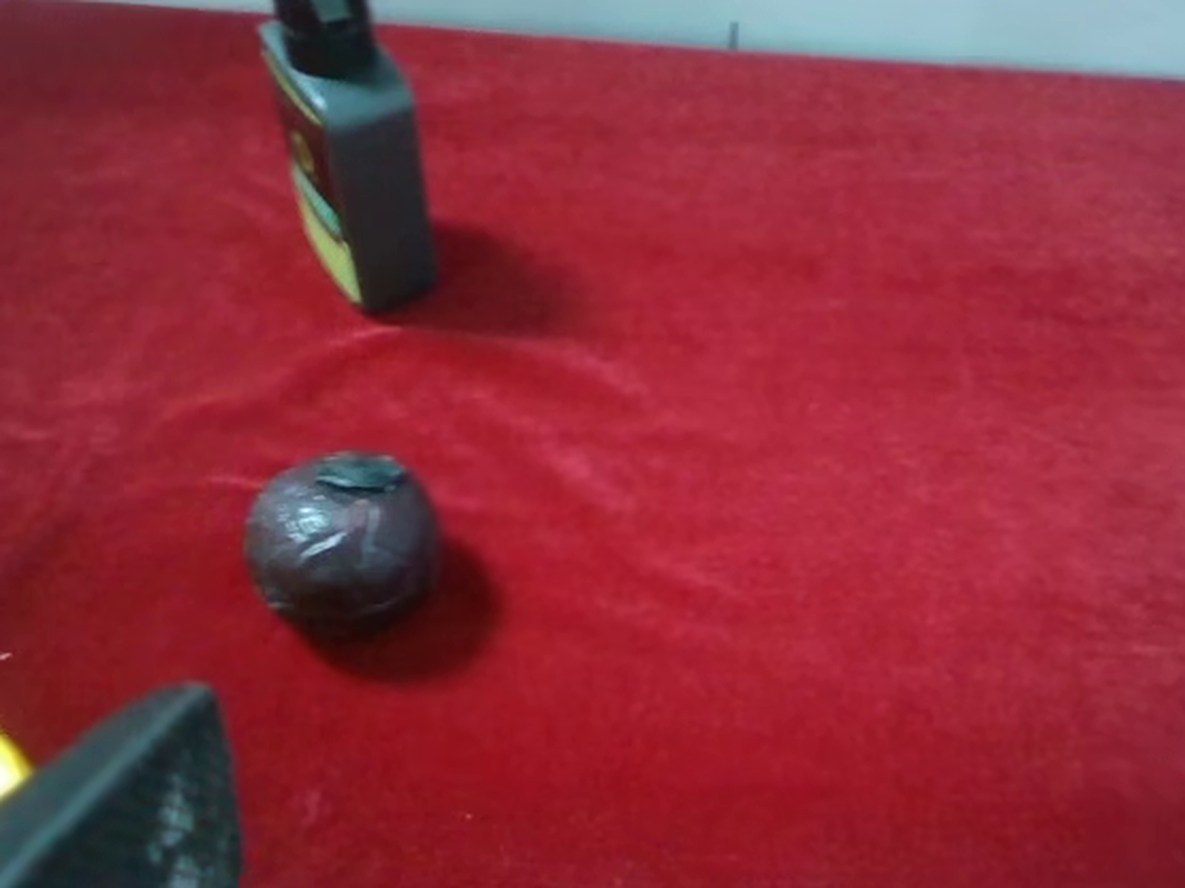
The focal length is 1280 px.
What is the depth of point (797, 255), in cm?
54.7
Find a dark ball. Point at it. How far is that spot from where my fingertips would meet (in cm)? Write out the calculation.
Where the fingertips would meet: at (730, 769), depth ~ 12.0 cm
Dark ball: at (344, 538), depth ~ 38.5 cm
Forward = object depth - fingertip depth = 38.5 - 12.0 = 26.5 cm
Right of the fingertips ~ -10.5 cm
Down from the fingertips ~ -0.1 cm
Total distance = sqrt(forward**2 + right**2 + down**2) = sqrt(26.5**2 + (-10.5)**2 + (-0.1)**2) = 28.5 cm
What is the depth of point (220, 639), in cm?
41.7
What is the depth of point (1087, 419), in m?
0.492
